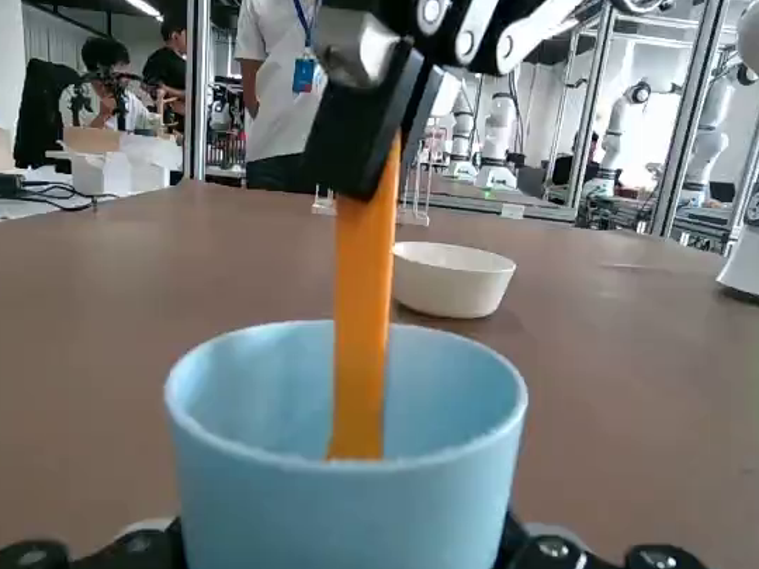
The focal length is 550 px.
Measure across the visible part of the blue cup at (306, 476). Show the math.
Actual size ≈ 5.6 cm
Edges: (177, 476), (513, 476)
Size in pixels = 513 - 177 = 336 px
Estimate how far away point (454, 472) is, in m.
0.080
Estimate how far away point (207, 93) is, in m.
1.331
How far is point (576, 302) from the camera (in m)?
0.576
